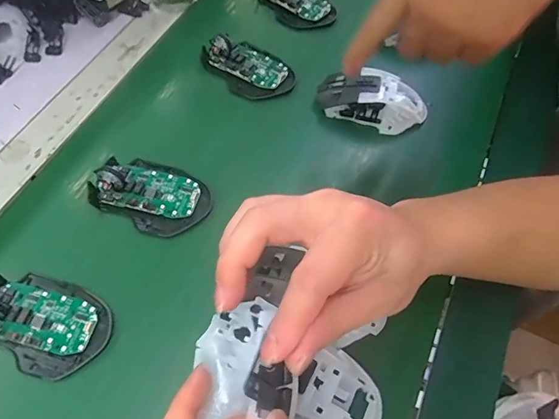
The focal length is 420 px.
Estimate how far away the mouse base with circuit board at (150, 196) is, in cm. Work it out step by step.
Edge pixels: (90, 177), (207, 216)
Actual span ≈ 12.0 cm
Span in pixels = √((207 − 90)² + (216 − 177)²) = 123 px
Distance from the camera = focal length × actual span ÷ span in pixels = 420 × 12.0 ÷ 123 = 41.0 cm
